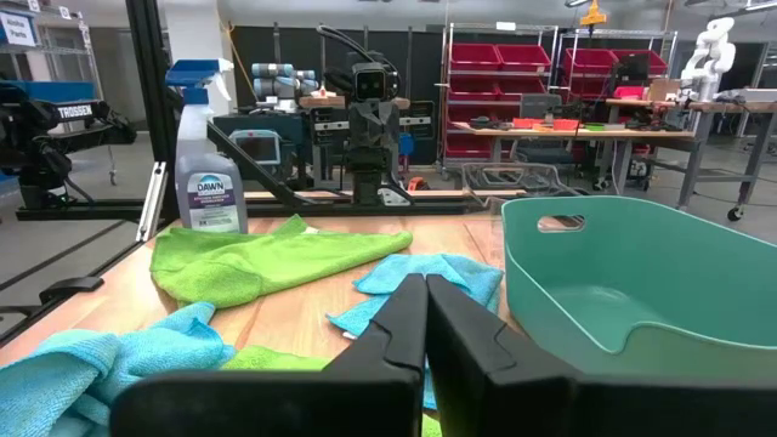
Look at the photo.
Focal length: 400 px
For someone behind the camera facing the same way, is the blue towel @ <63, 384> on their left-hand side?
yes
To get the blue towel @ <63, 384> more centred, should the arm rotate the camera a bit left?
yes
